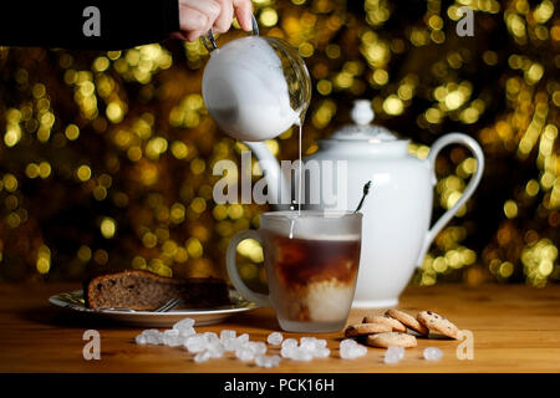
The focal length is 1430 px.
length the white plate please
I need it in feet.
0.6
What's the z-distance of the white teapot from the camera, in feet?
4.6
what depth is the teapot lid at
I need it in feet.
4.8
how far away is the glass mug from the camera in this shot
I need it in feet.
4.1
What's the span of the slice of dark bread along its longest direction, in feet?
0.4
